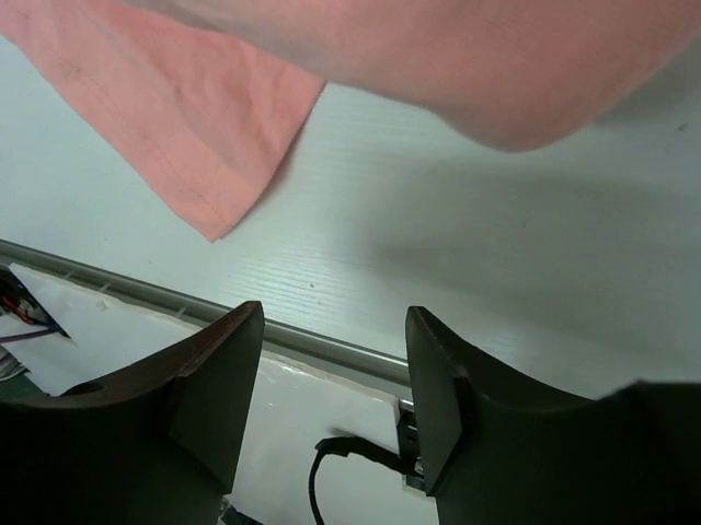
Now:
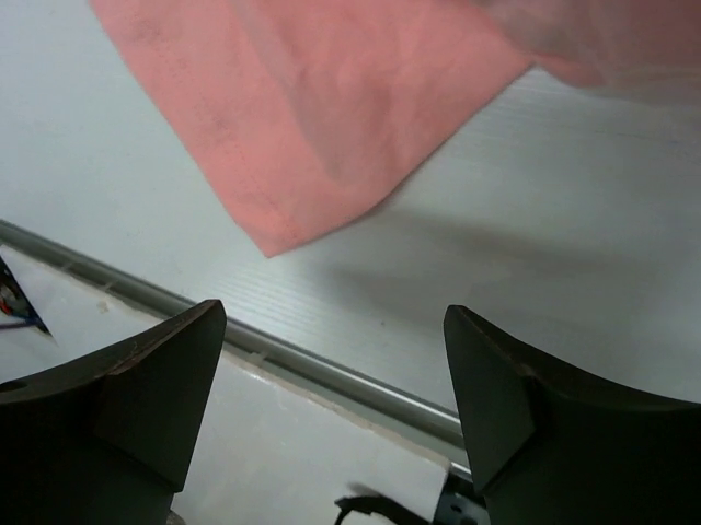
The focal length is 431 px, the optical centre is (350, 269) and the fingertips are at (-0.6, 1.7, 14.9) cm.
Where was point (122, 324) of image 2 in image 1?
[119, 318]
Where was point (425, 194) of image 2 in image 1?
[304, 168]
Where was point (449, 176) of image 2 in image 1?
[315, 152]
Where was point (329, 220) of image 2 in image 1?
[241, 203]
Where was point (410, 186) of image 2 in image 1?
[292, 163]
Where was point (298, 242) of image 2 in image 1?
[227, 225]
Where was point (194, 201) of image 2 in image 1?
[145, 203]
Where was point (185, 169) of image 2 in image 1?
[131, 177]
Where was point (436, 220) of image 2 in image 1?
[319, 189]
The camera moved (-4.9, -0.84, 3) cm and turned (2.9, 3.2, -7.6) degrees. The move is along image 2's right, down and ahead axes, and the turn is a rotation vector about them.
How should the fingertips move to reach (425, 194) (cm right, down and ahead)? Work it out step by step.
In image 1: (304, 168)
Lens distortion: small
Corrected for the turn = (304, 168) rotated by (-2.9, -3.2, 7.6) degrees = (293, 183)
Parallax in x = 293 − 425 = -132 px
Pixels from centre = 293 − 350 = -57 px
Depth = (focal length × move right − pixels from centre × move ahead) ÷ parallax = (431 × (-4.9) − (-57) × 3) ÷ (-132) = (-2111.9 − (-171)) ÷ (-132) = -1940.9 ÷ (-132) = 14.7 cm
Right of the camera = (x − centre x) × depth ÷ focal length = (425 − 350) × 14.7 ÷ 431 = 2.6 cm
Down from the camera = (y − centre y) × depth ÷ focal length = (194 − 269) × 14.7 ÷ 431 = -2.6 cm
Offset = (right, down, depth) − fingertips = (2.6, -2.6, 14.7) − (-0.6, 1.7, 14.9) = (3.2, -4.3, -0.2) cm
If I closed now, would that point be between the fingertips? no
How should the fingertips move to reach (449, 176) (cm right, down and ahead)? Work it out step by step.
In image 1: (315, 152)
Lens distortion: small
Corrected for the turn = (315, 152) rotated by (-2.9, -3.2, 7.6) degrees = (306, 169)
Parallax in x = 306 − 449 = -143 px
Pixels from centre = 306 − 350 = -44 px
Depth = (focal length × move right − pixels from centre × move ahead) ÷ parallax = (431 × (-4.9) − (-44) × 3) ÷ (-143) = (-2111.9 − (-132)) ÷ (-143) = -1979.9 ÷ (-143) = 13.8 cm
Right of the camera = (x − centre x) × depth ÷ focal length = (449 − 350) × 13.8 ÷ 431 = 3.2 cm
Down from the camera = (y − centre y) × depth ÷ focal length = (176 − 269) × 13.8 ÷ 431 = -3.0 cm
Offset = (right, down, depth) − fingertips = (3.2, -3.0, 13.8) − (-0.6, 1.7, 14.9) = (3.8, -4.7, -1.1) cm
If I closed now, would that point be between the fingertips? no
